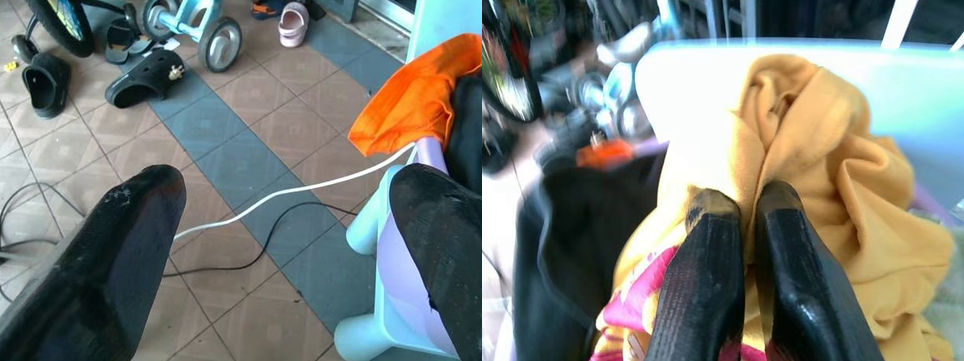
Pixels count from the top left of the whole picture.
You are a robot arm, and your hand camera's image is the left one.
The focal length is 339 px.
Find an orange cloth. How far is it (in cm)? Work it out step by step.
Pixel: (417, 98)
Opposite edges: (381, 153), (481, 36)
Apparent size = sqrt((481 - 381)**2 + (153 - 36)**2) = 154 px
Physical size ~ 12.3 cm
Distance = focal length * physical size / apparent size = 339 * 12.3 / 154 = 27.1 cm
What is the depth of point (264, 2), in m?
1.241
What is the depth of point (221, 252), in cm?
85.4
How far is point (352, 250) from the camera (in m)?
0.835
